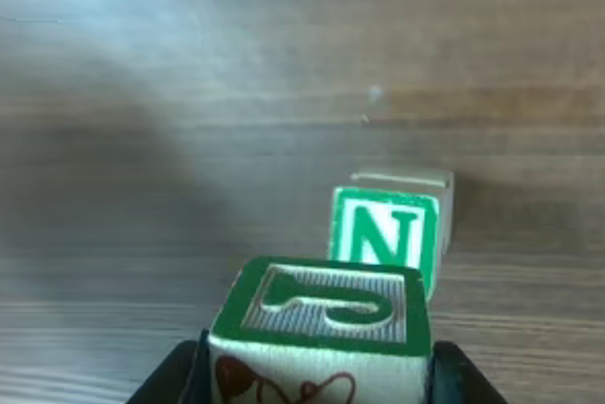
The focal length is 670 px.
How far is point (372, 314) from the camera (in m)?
0.094
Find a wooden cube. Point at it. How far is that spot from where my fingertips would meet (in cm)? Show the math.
Where the fingertips would meet: pixel (318, 373), depth ~ 9.5 cm
Wooden cube: pixel (318, 339), depth ~ 8.7 cm
Forward = object depth - fingertip depth = 8.7 - 9.5 = -0.8 cm
Right of the fingertips ~ 0.0 cm
Down from the fingertips ~ -0.7 cm
Straight-line distance = sqrt(forward**2 + right**2 + down**2) = sqrt((-0.8)**2 + 0.0**2 + (-0.7)**2) = 1.1 cm
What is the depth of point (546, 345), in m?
0.261
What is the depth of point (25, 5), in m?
0.319
